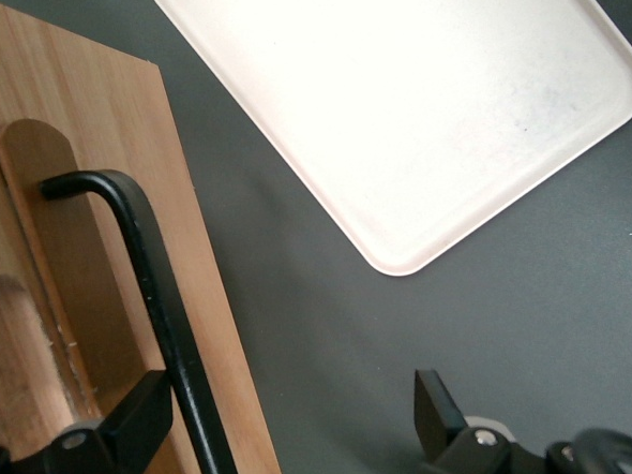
- Is there a black bar handle in view?
- yes
